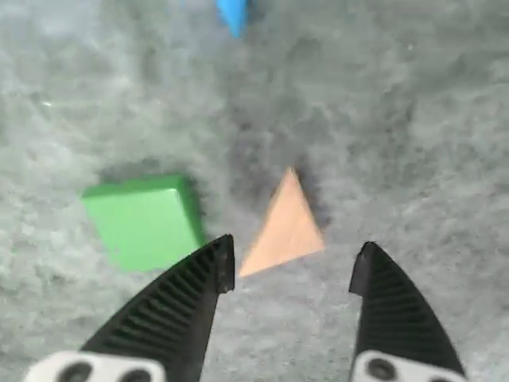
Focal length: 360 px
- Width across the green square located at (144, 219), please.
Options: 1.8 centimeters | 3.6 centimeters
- 3.6 centimeters
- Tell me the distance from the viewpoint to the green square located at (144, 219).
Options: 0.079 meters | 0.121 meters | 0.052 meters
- 0.121 meters
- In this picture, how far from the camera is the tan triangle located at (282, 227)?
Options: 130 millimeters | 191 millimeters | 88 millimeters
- 130 millimeters
